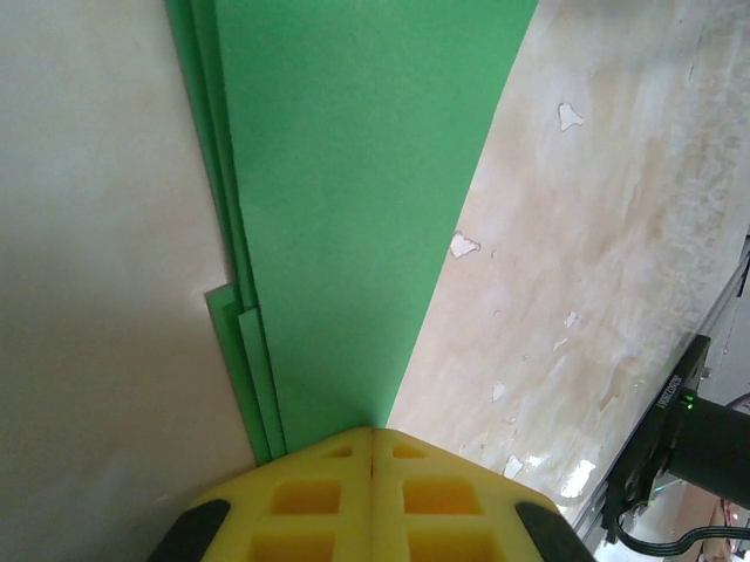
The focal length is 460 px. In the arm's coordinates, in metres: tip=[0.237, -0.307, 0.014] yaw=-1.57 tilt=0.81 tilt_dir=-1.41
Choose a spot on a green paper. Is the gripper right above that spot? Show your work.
Green paper: at (360, 102)
Where the gripper would land: (363, 448)
Error right in the picture ≈ -0.004 m
Error up in the picture ≈ 0.067 m
Picture right, in the arm's axes = (cos(yaw), sin(yaw)) = (cos(-1.57), sin(-1.57)) = (0.001, -1.000)
Picture up, in the arm's axes = (-sin(yaw), cos(yaw)) = (1.000, 0.001)
Move = error right × picture right + error up × picture up = -0.004 × (0.001, -1.000) + 0.067 × (1.000, 0.001) = (0.067, 0.004) m
New position = tip + move = (0.237, -0.307) + (0.067, 0.004) = (0.304, -0.303) m
Length of the move = √(0.067² + 0.004²) = 0.067 m
Lined up (within 0.02 m)? 0.067 ≥ 0.02, so no
